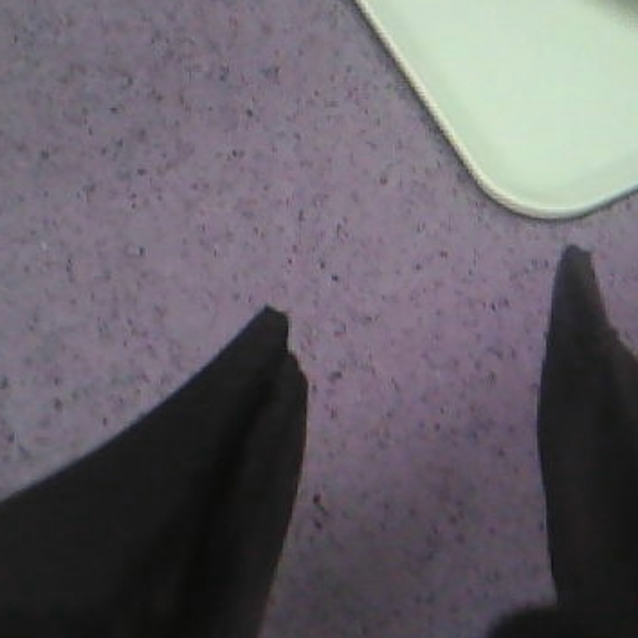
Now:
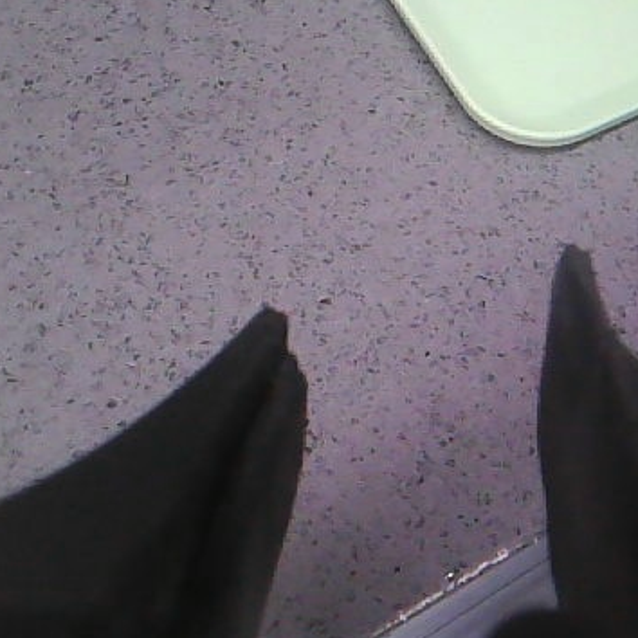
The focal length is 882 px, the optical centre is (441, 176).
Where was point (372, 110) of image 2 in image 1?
[383, 180]
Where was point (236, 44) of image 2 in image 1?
[250, 113]
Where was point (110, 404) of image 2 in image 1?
hidden
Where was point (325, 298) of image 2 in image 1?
[337, 373]
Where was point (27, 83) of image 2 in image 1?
[44, 155]
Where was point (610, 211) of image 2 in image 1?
[619, 282]
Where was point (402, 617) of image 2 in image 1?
out of view
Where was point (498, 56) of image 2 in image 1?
[507, 124]
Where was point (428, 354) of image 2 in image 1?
[439, 430]
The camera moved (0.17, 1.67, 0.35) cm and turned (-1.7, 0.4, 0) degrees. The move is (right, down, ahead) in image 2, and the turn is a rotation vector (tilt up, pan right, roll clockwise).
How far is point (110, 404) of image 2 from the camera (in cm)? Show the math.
Match in image 1: hidden, so can't triangulate
Depth by eye ≈ 27.8 cm
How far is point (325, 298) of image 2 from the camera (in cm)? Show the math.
Match in image 1: (337, 373)
Lens distortion: small
Without the rotation = (337, 373) rotated by (1.7, -0.4, 0) degrees = (331, 346)
Disparity in y = 346 - 298 = 48 px
Pixels from centre = 346 - 176 = 170 px
Depth = (focal length · move down - pixels from centre · move ahead) / disparity = (882 · 1.67 - 170 · 0.35) / 48 = (1472.94 - 59.5) / 48 = 1413.44 / 48 = 29.4 cm
